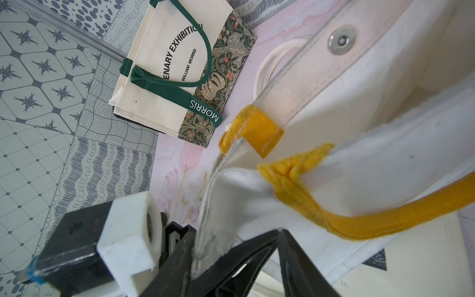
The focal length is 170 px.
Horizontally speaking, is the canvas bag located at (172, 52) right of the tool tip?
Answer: no
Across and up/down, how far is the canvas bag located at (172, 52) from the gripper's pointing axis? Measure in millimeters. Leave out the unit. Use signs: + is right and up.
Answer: (-152, 96)
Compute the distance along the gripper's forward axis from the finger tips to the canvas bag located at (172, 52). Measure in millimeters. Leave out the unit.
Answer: 377
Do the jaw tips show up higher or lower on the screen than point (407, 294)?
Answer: higher
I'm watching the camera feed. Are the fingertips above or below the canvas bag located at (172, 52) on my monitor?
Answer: below
